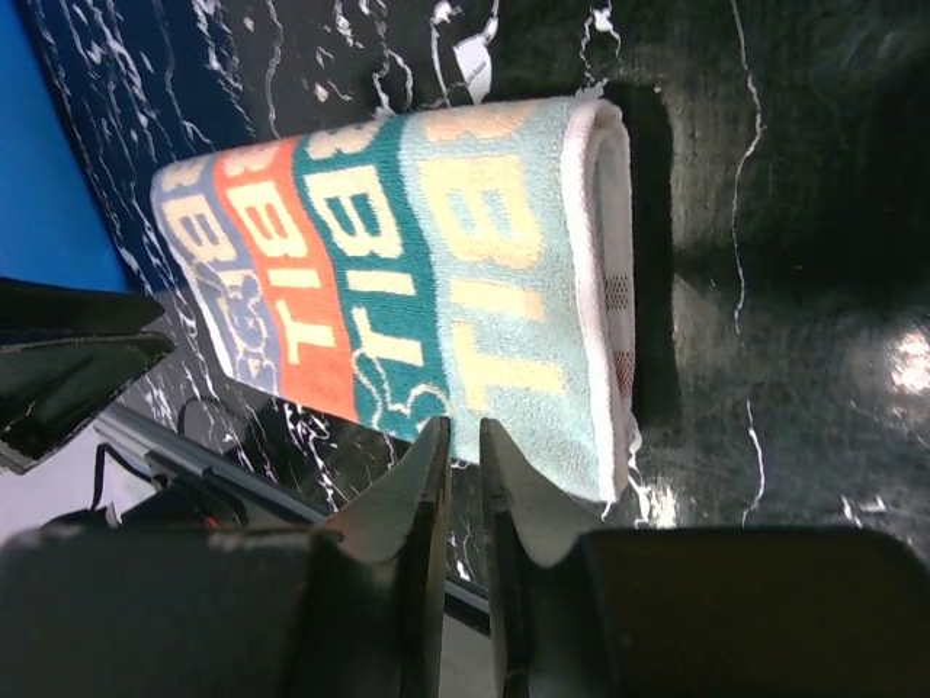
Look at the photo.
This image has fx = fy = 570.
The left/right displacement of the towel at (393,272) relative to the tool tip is 2.8 centimetres left.
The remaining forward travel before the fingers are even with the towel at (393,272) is 8.4 centimetres.
